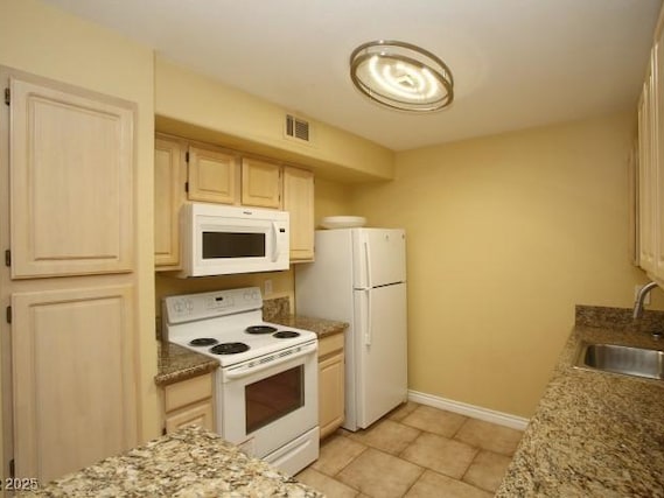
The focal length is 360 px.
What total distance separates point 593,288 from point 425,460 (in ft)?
5.62

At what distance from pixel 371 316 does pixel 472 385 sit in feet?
3.69

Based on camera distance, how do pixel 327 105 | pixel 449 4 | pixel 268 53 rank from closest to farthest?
pixel 449 4, pixel 268 53, pixel 327 105

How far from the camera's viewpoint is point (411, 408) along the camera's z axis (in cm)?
332

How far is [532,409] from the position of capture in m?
2.84

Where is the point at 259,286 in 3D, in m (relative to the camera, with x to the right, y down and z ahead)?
(-0.60, 0.31, 3.05)

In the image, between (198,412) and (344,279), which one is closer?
(198,412)

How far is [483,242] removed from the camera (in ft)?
10.0

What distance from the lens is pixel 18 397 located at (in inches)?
53.2

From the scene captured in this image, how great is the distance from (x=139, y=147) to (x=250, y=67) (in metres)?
0.69

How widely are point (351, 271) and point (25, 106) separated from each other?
6.95 feet

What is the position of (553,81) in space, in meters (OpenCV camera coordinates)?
(1.25, -0.95, 2.01)

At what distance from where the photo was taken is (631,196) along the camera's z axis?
2153 millimetres

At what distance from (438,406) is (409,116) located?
253 centimetres

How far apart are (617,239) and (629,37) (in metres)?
1.42

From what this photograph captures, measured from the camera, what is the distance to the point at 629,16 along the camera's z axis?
1426mm

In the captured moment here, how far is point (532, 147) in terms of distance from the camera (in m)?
2.82

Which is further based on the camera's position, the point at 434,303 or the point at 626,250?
the point at 434,303

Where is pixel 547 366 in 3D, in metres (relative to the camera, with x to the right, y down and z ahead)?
(1.67, 0.91, 2.77)

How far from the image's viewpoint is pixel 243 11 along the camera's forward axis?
145 centimetres

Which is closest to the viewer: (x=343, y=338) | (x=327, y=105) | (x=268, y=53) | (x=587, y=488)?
(x=587, y=488)

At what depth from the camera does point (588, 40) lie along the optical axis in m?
1.61

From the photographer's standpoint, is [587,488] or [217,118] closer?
[587,488]
